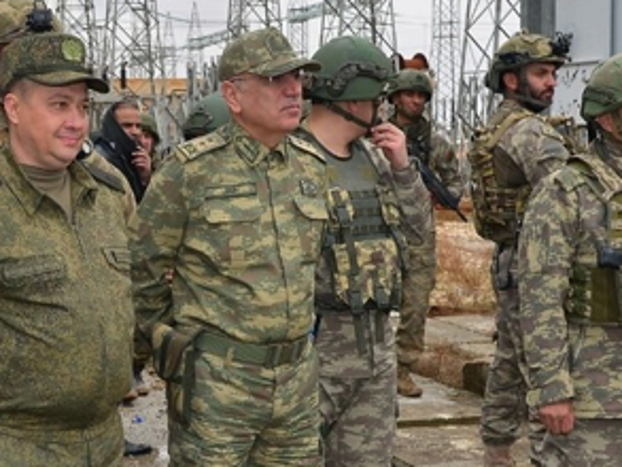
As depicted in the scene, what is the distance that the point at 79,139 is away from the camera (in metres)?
3.23

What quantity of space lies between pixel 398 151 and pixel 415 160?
2.04 metres

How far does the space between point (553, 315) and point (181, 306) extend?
1251mm

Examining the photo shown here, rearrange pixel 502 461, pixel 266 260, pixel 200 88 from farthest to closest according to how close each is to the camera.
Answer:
pixel 200 88 > pixel 502 461 > pixel 266 260

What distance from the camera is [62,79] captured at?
318 centimetres

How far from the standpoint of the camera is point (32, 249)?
3.17 m

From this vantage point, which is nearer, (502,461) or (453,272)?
(502,461)

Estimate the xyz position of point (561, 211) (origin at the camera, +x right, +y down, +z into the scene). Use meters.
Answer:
(0.84, -0.07, 4.27)

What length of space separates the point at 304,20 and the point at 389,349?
161ft

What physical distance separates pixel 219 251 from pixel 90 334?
75 centimetres

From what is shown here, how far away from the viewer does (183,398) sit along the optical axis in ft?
12.5

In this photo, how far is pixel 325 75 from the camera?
4.41m

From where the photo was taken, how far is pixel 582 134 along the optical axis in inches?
297

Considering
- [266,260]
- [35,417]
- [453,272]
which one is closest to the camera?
[35,417]

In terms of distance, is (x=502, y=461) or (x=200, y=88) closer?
(x=502, y=461)

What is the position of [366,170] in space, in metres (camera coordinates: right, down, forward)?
(0.20, -0.23, 4.60)

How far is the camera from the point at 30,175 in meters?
3.26

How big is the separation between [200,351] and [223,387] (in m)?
0.14

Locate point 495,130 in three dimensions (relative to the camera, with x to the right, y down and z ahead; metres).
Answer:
(0.88, -0.49, 6.09)

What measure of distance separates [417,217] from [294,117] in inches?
123

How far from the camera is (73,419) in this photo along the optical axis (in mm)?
3208

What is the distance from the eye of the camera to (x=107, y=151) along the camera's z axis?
294 inches
